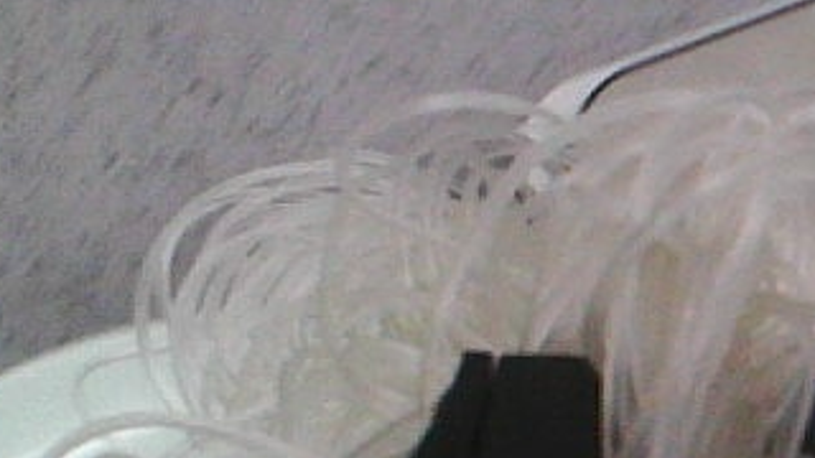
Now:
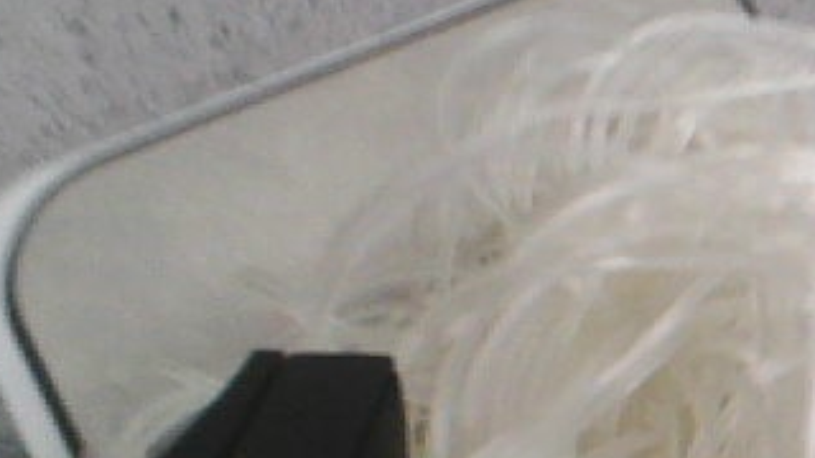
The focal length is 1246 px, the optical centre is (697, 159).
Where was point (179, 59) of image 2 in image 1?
[643, 6]
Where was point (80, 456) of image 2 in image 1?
hidden
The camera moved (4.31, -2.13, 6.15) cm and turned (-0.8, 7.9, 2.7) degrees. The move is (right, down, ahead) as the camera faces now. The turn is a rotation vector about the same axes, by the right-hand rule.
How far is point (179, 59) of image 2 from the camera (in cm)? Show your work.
In image 1: (643, 6)
Lens distortion: small
Corrected for the turn = (643, 6) rotated by (0.8, -7.9, -2.7) degrees = (461, -7)
Disparity in x = 461 - 179 = 282 px
Pixels from centre = 461 - 697 = -236 px
Depth = (focal length * move right - pixels from centre * move ahead) / disparity = (1246 * 4.31 - (-236) * 6.15) / 282 = (5370.26 - (-1451.4)) / 282 = 6821.66 / 282 = 24.2 cm
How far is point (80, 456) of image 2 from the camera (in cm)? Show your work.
In image 1: hidden, so can't triangulate
Estimated depth: about 18.2 cm
